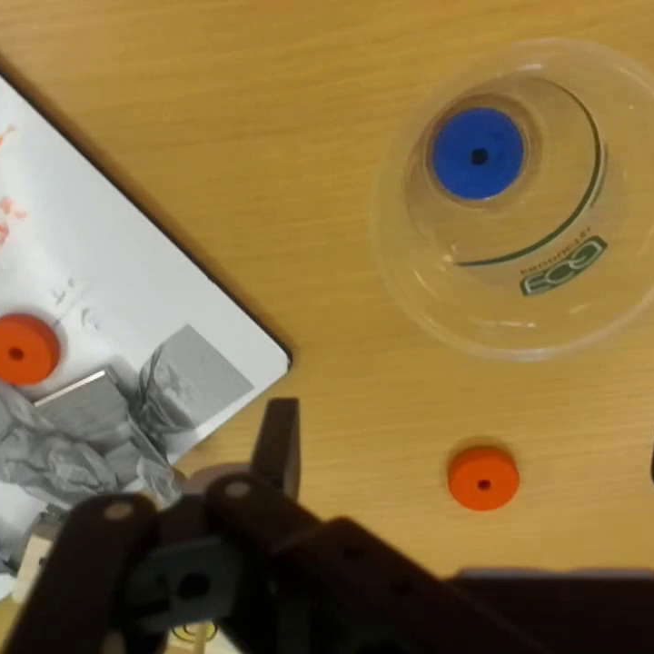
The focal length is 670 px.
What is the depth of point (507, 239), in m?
0.31
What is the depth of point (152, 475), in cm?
34.4
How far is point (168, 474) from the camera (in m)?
0.34
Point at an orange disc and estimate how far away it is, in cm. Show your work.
Location: (18, 339)
Endpoints: (20, 314), (20, 384)
Apparent size = 384 - 314 = 70 px
Actual size ≈ 3.6 cm
Distance from the camera = focal length * actual size / apparent size = 670 * 3.6 / 70 = 34.5 cm
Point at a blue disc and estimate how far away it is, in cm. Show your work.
Location: (479, 146)
Endpoints: (432, 153), (523, 153)
Apparent size = 523 - 432 = 91 px
Actual size ≈ 3.9 cm
Distance from the camera = focal length * actual size / apparent size = 670 * 3.9 / 91 = 28.7 cm
